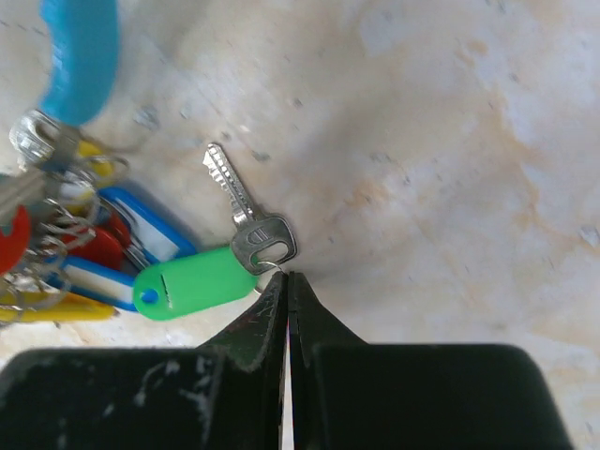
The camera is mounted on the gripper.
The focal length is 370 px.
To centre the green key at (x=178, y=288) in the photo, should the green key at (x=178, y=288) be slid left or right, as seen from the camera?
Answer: right
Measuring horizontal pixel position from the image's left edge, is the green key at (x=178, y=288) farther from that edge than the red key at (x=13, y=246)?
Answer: yes
